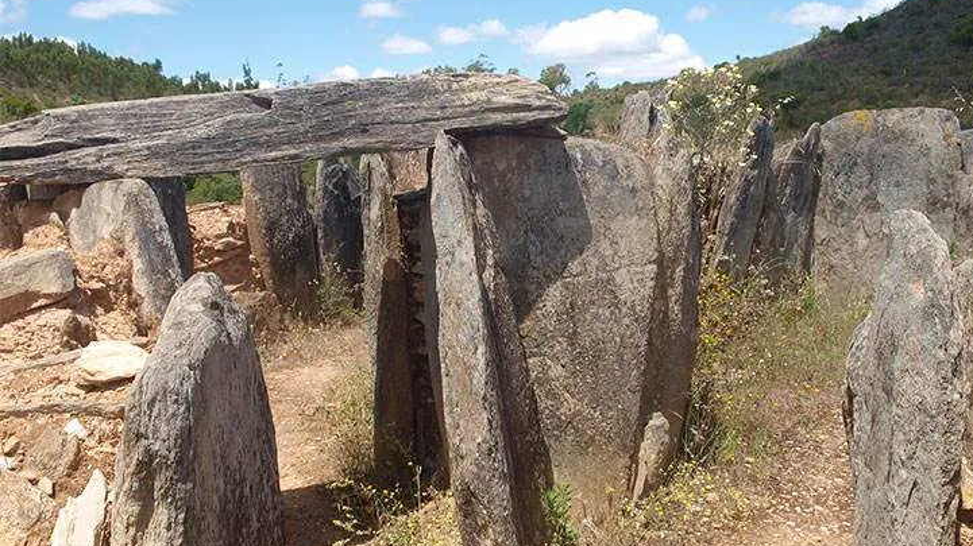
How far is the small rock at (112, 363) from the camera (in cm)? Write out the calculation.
Edges: (75, 363), (145, 363)
Real size: about 30.7 cm
Apparent size = 145 - 75 = 70 px
Focal length: about 880 px
Depth = focal length * real size / apparent size = 880 * 30.7 / 70 = 385.9 cm
